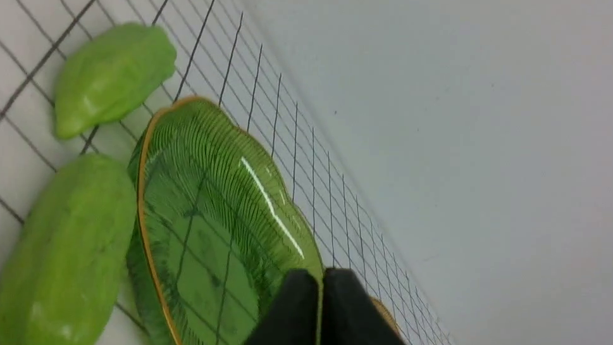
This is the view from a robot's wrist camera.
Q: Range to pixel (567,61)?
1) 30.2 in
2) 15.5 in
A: 1
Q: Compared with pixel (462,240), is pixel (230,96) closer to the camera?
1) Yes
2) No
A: 1
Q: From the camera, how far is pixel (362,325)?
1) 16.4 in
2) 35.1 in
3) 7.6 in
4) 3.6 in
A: 4
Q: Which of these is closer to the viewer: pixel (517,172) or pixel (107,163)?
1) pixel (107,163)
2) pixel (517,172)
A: 1
